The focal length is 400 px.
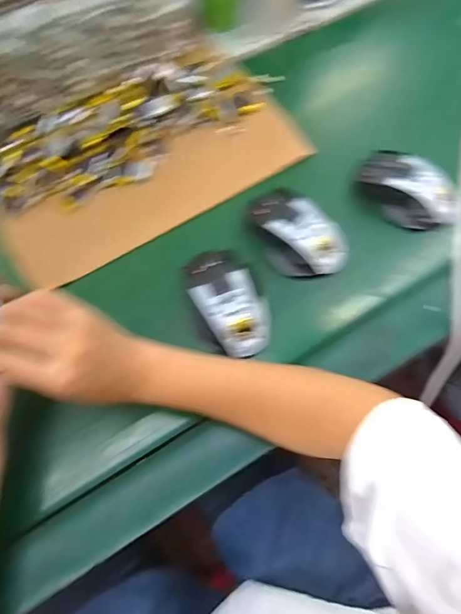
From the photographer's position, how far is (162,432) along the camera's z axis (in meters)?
0.365

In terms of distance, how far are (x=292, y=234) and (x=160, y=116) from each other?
0.245 metres

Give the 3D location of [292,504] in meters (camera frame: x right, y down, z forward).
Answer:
(0.067, 0.215, 0.435)

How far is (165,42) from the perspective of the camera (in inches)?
21.17

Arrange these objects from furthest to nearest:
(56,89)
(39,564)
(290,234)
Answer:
(56,89) > (290,234) > (39,564)

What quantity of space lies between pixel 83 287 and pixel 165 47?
1.170 ft

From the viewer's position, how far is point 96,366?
0.963 ft

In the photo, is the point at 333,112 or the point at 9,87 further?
the point at 333,112

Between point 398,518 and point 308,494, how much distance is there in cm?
18.4

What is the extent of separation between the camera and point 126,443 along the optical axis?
0.365 metres

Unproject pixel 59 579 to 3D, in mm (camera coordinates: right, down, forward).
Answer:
(-133, 212, 311)

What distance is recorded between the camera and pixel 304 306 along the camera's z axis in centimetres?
45.2

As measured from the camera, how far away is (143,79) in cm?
52.2

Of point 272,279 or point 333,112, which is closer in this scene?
point 272,279

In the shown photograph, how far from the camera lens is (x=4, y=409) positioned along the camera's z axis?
1.048ft

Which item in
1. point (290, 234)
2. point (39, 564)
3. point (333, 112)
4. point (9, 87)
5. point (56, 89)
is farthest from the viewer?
point (333, 112)

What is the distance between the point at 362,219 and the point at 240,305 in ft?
0.734

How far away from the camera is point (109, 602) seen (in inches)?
15.75

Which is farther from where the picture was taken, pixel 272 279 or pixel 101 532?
pixel 272 279

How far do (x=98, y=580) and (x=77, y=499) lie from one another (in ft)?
0.406

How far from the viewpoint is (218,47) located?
57.9 centimetres

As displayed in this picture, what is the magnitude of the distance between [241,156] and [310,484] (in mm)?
402

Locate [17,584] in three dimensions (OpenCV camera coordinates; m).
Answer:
(-0.167, 0.218, 0.314)
